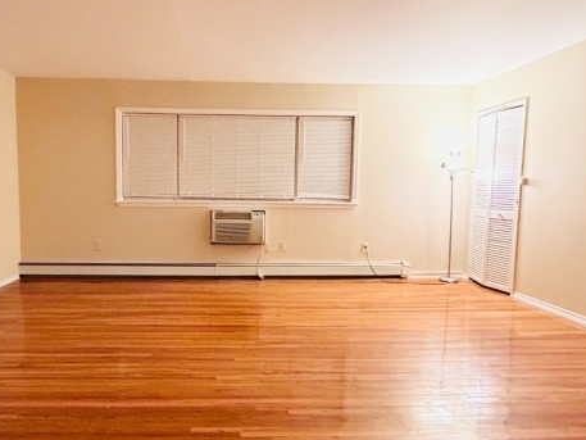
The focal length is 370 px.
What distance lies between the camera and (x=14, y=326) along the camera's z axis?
263cm

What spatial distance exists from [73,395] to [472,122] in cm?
521

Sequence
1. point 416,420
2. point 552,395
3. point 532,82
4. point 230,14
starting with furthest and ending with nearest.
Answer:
point 532,82
point 230,14
point 552,395
point 416,420

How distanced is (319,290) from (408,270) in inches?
54.9

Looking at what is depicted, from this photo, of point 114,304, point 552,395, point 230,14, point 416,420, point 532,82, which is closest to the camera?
point 416,420

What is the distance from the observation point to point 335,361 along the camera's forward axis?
2.48 meters

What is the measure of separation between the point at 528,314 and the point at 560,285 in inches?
15.2

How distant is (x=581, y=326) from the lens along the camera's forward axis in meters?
3.57

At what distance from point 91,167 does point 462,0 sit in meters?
4.00

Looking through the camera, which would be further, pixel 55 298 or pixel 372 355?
pixel 55 298

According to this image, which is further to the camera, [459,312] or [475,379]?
[459,312]

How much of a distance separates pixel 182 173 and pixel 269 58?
5.68ft

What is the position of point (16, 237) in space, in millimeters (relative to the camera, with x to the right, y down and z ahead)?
(-3379, 216, 4022)

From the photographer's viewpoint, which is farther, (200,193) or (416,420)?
(200,193)

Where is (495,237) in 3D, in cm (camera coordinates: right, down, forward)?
(223, 22, 470)

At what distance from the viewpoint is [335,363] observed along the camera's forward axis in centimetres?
244

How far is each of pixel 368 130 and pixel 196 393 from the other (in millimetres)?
3954

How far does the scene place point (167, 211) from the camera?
451cm

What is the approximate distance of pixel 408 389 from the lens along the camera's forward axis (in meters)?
2.17

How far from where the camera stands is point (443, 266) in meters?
5.25

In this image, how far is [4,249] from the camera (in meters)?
3.78

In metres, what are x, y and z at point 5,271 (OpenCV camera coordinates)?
(-3.32, 0.59, 3.79)

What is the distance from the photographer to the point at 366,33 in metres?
3.30
